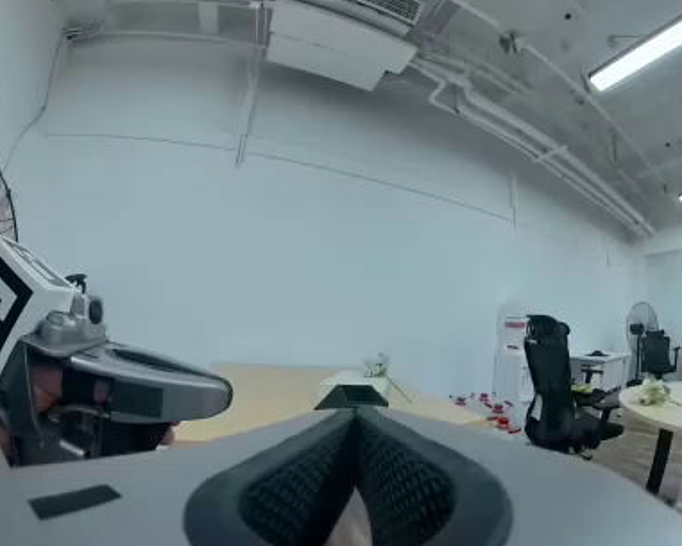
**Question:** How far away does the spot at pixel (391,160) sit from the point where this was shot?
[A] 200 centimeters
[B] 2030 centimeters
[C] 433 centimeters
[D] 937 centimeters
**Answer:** [A]

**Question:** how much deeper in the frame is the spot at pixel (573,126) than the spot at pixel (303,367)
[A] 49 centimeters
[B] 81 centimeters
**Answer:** [A]

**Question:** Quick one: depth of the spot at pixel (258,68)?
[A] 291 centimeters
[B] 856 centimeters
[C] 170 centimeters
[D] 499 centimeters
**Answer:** [C]

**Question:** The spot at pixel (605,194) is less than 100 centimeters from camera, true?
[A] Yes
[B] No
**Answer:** [B]

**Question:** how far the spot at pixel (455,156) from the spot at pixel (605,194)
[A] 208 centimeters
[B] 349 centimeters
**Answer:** [A]

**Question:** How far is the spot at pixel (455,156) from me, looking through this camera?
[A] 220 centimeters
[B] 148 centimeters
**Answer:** [A]

